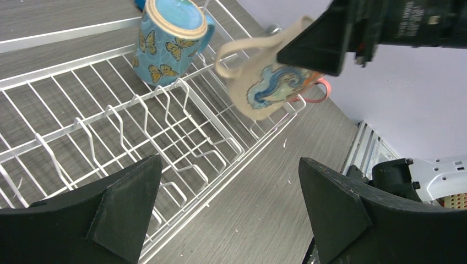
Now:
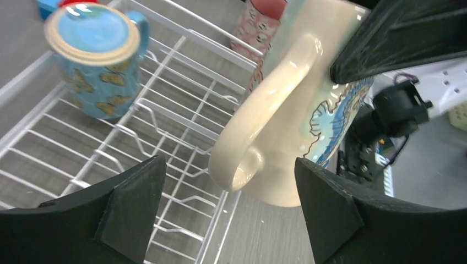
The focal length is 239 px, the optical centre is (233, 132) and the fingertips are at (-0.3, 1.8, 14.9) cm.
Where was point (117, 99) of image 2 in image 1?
[167, 70]
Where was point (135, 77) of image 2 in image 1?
[189, 60]
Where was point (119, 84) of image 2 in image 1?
[176, 58]
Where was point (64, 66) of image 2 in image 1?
[146, 26]
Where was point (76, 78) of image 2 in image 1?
[149, 39]
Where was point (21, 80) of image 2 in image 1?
[110, 25]
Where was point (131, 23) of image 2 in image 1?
[205, 20]
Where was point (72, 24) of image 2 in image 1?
[166, 2]
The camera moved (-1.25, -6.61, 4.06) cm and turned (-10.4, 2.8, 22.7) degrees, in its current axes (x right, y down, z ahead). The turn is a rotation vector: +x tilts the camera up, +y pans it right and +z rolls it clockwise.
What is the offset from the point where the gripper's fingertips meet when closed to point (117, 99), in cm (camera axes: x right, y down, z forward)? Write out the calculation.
Match in image 1: (167, 70)
Lens distortion: small
With the camera's turn undone = (167, 70) rotated by (10.4, -2.8, -22.7) degrees = (121, 56)
Shift in y = 56 - 99 = -43 px
Pixels from centre = 56 - 132 = -76 px
Depth = (focal length * move down - pixels from centre * move ahead) / shift = (239 * (-6.61) - (-76) * 4.06) / (-43) = (-1579.79 - (-308.56)) / (-43) = -1271.23 / (-43) = 29.6 cm
Right of the camera: about -14.5 cm
Down from the camera: about -4.1 cm
From the fingertips = (right, down, depth) - fingertips = (-14.5, -4.1, 29.6) - (-0.3, 1.8, 14.9) = (-14.2, -5.9, 14.7) cm
Would the fingertips close on that exact spot? no
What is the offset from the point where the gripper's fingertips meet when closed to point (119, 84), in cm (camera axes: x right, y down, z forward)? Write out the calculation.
Match in image 1: (176, 58)
Lens distortion: small
With the camera's turn undone = (176, 58) rotated by (10.4, -2.8, -22.7) degrees = (124, 40)
Shift in y = 40 - 84 = -44 px
Pixels from centre = 40 - 132 = -92 px
Depth = (focal length * move down - pixels from centre * move ahead) / shift = (239 * (-6.61) - (-92) * 4.06) / (-44) = (-1579.79 - (-373.52)) / (-44) = -1206.27 / (-44) = 27.4 cm
Right of the camera = (x - centre x) * depth / focal length = (119 - 233) * 27.4 / 239 = -13.1 cm
Down from the camera = (y - centre y) * depth / focal length = (84 - 132) * 27.4 / 239 = -5.5 cm
From the fingertips = (right, down, depth) - fingertips = (-13.1, -5.5, 27.4) - (-0.3, 1.8, 14.9) = (-12.8, -7.3, 12.5) cm
Would the fingertips close on that exact spot? no
